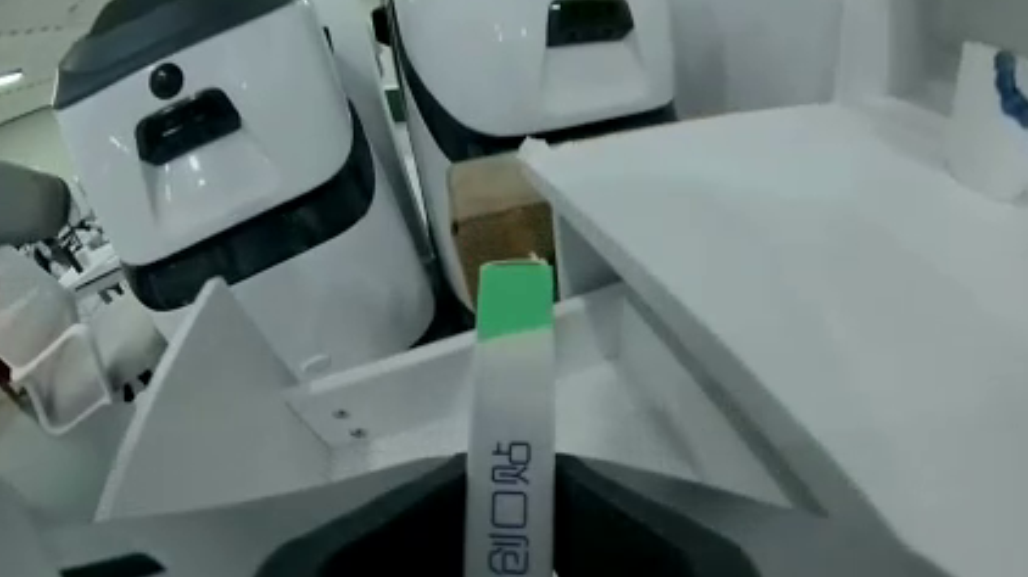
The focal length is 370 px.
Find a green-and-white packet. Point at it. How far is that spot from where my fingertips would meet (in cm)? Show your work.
Where the fingertips would meet: at (490, 446), depth ≈ 10.7 cm
Green-and-white packet: at (510, 480), depth ≈ 9.3 cm
Ahead = object depth - fingertip depth = 9.3 - 10.7 = -1.4 cm
Right of the fingertips ≈ 0.6 cm
Down from the fingertips ≈ 0.4 cm
Straight-line distance = √(ahead² + right² + down²) = √((-1.4)² + 0.6² + 0.4²) = 1.6 cm
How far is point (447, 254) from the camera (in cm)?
93.4
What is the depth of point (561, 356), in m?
0.322
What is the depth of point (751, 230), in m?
0.147
